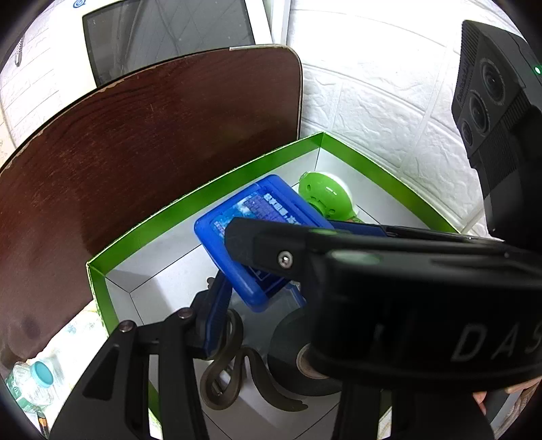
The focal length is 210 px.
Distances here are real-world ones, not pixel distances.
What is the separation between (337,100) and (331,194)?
11.3cm

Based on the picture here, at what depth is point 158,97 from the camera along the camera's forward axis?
0.099 metres

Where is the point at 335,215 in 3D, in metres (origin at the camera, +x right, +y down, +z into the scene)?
(0.056, -0.006, 0.179)

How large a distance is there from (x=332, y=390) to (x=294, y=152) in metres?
0.218

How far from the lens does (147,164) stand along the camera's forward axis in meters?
0.123

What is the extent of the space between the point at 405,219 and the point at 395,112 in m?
0.113

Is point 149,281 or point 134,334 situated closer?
point 134,334

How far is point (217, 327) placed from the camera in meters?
0.074

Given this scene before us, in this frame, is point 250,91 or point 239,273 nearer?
point 239,273

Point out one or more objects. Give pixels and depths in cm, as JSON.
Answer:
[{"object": "dark curled hook", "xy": [223, 366], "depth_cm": 10.8}]

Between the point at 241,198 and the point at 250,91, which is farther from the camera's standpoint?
the point at 250,91

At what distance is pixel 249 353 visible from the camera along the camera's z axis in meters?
0.115

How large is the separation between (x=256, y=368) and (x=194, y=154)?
0.159 m

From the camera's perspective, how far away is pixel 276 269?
67mm

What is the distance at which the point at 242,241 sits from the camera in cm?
7.9

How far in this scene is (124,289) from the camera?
0.149 m

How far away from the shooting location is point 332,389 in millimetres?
107

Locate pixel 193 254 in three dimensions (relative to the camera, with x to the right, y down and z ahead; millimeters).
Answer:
(-77, 32, 191)
